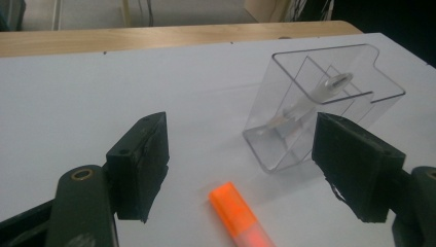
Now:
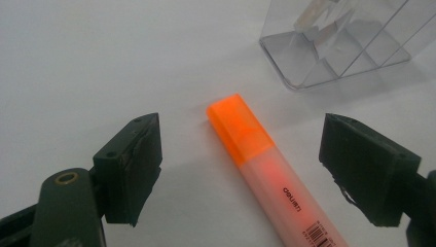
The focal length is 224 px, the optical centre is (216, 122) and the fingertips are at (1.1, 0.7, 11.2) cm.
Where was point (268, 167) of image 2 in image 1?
[254, 239]
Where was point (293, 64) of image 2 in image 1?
[268, 154]
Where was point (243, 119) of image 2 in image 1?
[234, 202]
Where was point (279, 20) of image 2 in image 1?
[257, 115]
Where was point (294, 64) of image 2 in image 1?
[269, 152]
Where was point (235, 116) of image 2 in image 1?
[229, 199]
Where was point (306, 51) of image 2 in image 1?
[278, 142]
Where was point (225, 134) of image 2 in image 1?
[223, 212]
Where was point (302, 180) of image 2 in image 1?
[277, 245]
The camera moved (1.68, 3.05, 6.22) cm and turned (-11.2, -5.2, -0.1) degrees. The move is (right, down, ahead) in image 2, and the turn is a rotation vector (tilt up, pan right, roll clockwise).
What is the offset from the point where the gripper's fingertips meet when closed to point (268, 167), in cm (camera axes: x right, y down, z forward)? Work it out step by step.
Same point in image 1: (254, 239)
Lens distortion: small
Without the rotation = (254, 239) rotated by (11.2, 5.2, 0.1) degrees = (271, 189)
Parallax in y = 189 − 167 = 22 px
Pixels from centre = 189 − 122 = 67 px
Depth = (focal length × move down − pixels from centre × move ahead) ÷ parallax = (224 × 3.05 − 67 × 6.22) ÷ 22 = (683.2 − 416.74) ÷ 22 = 266.46 ÷ 22 = 12.1 cm
Right of the camera = (x − centre x) × depth ÷ focal length = (268 − 216) × 12.1 ÷ 224 = 2.8 cm
Down from the camera = (y − centre y) × depth ÷ focal length = (167 − 122) × 12.1 ÷ 224 = 2.4 cm
Offset = (right, down, depth) − fingertips = (2.8, 2.4, 12.1) − (1.1, 0.7, 11.2) = (1.7, 1.7, 0.9) cm
Between the fingers? no
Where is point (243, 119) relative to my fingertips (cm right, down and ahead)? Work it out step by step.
Same point in image 1: (234, 202)
Lens distortion: small
Without the rotation = (234, 202) rotated by (11.2, 5.2, 0.1) degrees = (253, 156)
Parallax in y = 156 − 119 = 37 px
Pixels from centre = 156 − 122 = 34 px
Depth = (focal length × move down − pixels from centre × move ahead) ÷ parallax = (224 × 3.05 − 34 × 6.22) ÷ 37 = (683.2 − 211.48) ÷ 37 = 471.72 ÷ 37 = 12.7 cm
Right of the camera = (x − centre x) × depth ÷ focal length = (243 − 216) × 12.7 ÷ 224 = 1.5 cm
Down from the camera = (y − centre y) × depth ÷ focal length = (119 − 122) × 12.7 ÷ 224 = -0.2 cm
Offset = (right, down, depth) − fingertips = (1.5, -0.2, 12.7) − (1.1, 0.7, 11.2) = (0.4, -0.9, 1.5) cm
Between the fingers? no
